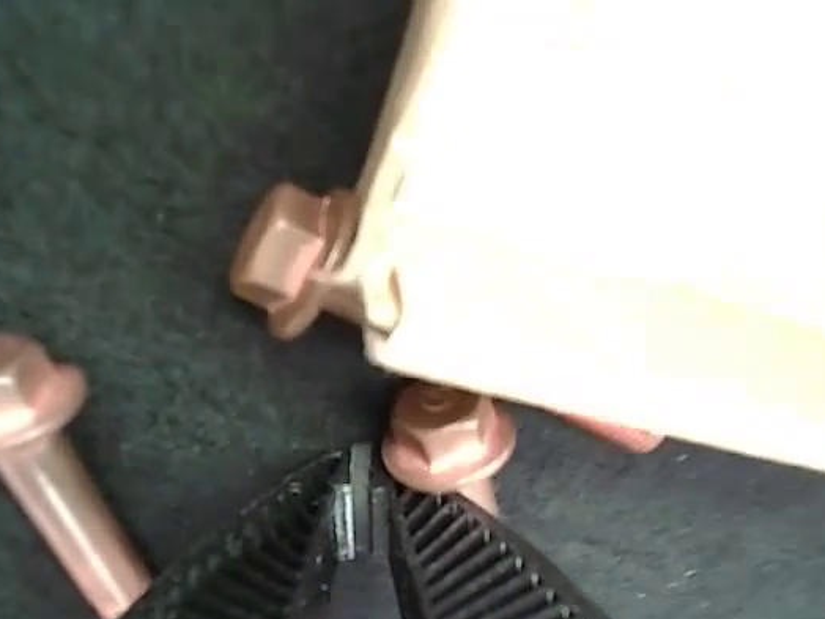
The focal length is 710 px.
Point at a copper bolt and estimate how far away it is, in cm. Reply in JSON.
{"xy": [449, 441], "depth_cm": 11.0}
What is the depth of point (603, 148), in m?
0.108
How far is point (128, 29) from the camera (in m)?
0.098
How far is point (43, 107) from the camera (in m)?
0.101
